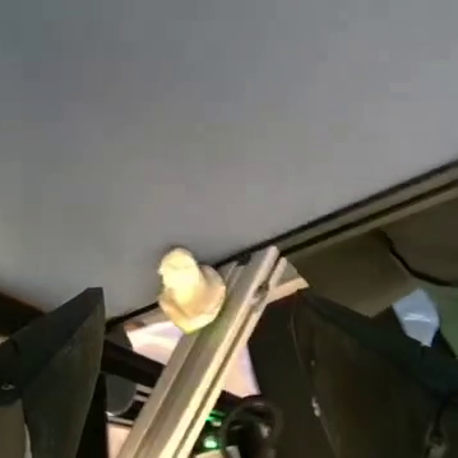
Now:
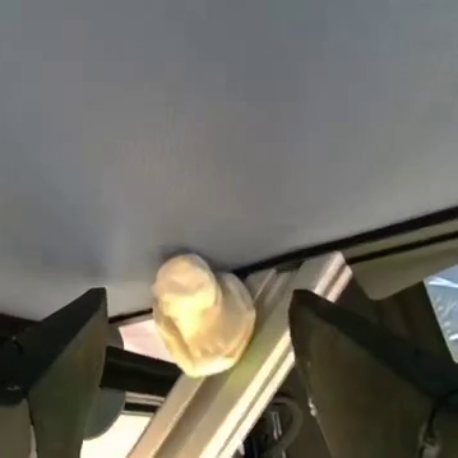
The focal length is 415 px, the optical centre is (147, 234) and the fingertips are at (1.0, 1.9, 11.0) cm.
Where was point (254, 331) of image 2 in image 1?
[225, 299]
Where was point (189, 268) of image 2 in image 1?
[181, 255]
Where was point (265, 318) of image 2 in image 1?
[232, 294]
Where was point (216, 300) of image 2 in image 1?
[199, 278]
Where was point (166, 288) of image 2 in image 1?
[166, 267]
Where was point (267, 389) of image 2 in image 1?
[238, 339]
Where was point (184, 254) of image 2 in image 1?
[177, 248]
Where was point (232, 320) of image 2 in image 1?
[211, 292]
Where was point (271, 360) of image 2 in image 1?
[238, 319]
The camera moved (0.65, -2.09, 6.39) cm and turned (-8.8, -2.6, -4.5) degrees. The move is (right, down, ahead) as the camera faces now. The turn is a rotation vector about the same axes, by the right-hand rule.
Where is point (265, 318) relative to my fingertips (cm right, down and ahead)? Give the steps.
Match in image 1: (232, 294)
Lens distortion: small
Without the rotation = (232, 294) rotated by (8.8, 2.6, 4.5) degrees = (248, 237)
Shift in y = 237 - 318 = -81 px
Pixels from centre = 237 - 234 = 3 px
Depth = (focal length * move down - pixels from centre * move ahead) / shift = (415 * (-2.09) - 3 * 6.39) / (-81) = (-867.35 - 19.17) / (-81) = -886.52 / (-81) = 10.9 cm
Right of the camera = (x - centre x) * depth / focal length = (265 - 147) * 10.9 / 415 = 3.1 cm
Down from the camera = (y - centre y) * depth / focal length = (318 - 234) * 10.9 / 415 = 2.2 cm
From the fingertips = (right, down, depth) - fingertips = (3.1, 2.2, 10.9) - (1.0, 1.9, 11.0) = (2.1, 0.3, -0.1) cm
Between the fingers? maybe
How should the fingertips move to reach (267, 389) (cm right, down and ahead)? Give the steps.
Match in image 1: (238, 339)
Lens distortion: small
Without the rotation = (238, 339) rotated by (8.8, 2.6, 4.5) degrees = (249, 281)
Shift in y = 281 - 389 = -108 px
Pixels from centre = 281 - 234 = 47 px
Depth = (focal length * move down - pixels from centre * move ahead) / shift = (415 * (-2.09) - 47 * 6.39) / (-108) = (-867.35 - 300.33) / (-108) = -1167.68 / (-108) = 10.8 cm
Right of the camera = (x - centre x) * depth / focal length = (267 - 147) * 10.8 / 415 = 3.1 cm
Down from the camera = (y - centre y) * depth / focal length = (389 - 234) * 10.8 / 415 = 4.0 cm
From the fingertips = (right, down, depth) - fingertips = (3.1, 4.0, 10.8) - (1.0, 1.9, 11.0) = (2.1, 2.1, -0.2) cm
Between the fingers? no
